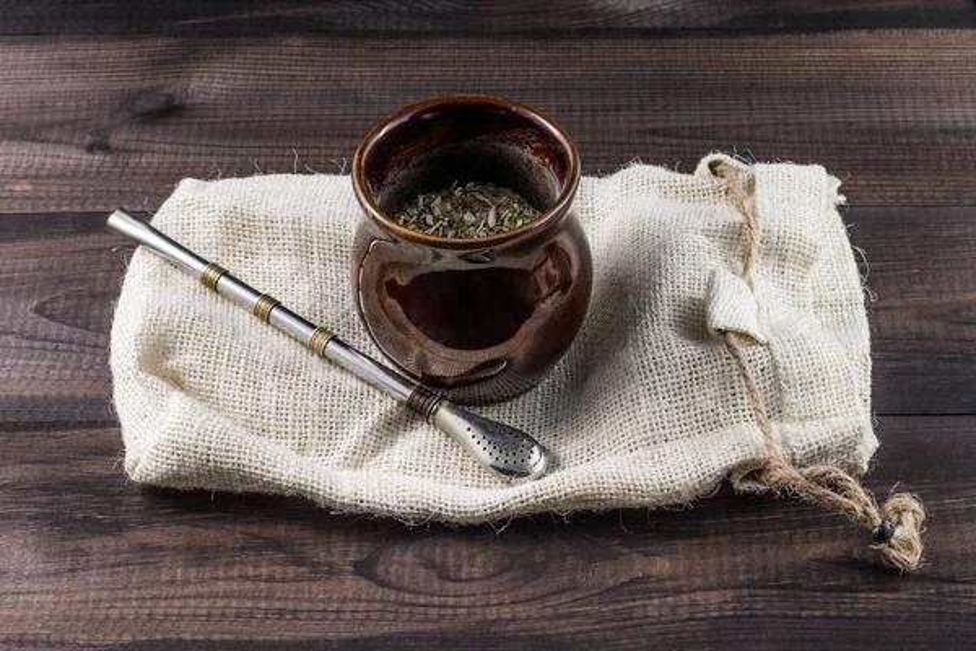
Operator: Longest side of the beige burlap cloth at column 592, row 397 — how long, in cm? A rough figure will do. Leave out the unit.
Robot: 27
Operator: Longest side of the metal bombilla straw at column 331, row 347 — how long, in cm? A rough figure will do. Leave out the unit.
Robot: 18
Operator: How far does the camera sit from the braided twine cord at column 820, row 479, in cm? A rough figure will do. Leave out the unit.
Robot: 62
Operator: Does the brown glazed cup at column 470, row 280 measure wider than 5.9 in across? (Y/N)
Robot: N
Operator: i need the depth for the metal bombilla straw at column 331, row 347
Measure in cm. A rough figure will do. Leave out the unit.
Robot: 66
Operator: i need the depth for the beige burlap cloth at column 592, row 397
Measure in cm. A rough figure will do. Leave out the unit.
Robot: 65
